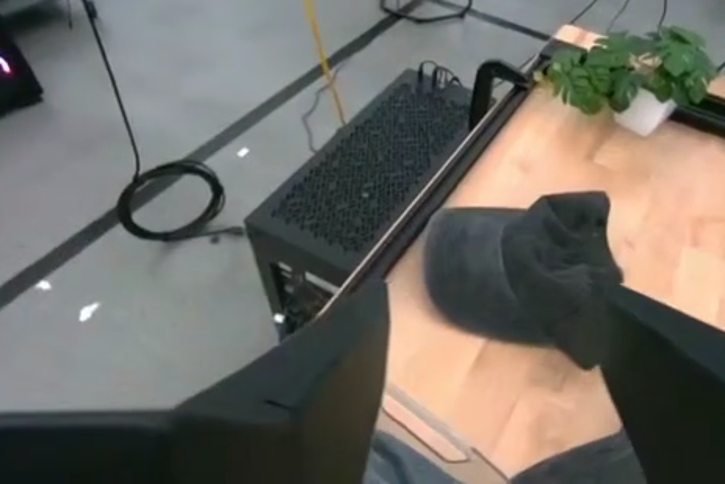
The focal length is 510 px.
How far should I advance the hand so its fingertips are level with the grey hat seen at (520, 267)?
318 millimetres.

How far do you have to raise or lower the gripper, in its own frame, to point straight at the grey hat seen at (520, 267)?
It's 152 millimetres down in the gripper's frame.

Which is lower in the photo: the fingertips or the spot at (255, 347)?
In the photo, the spot at (255, 347) appears lower than the fingertips.

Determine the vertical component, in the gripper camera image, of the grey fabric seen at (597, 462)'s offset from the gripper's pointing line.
Estimate: 247 millimetres down.

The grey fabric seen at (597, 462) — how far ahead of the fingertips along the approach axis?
Close to 188 millimetres.

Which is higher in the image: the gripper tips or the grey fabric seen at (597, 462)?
In the image, the gripper tips appear higher than the grey fabric seen at (597, 462).

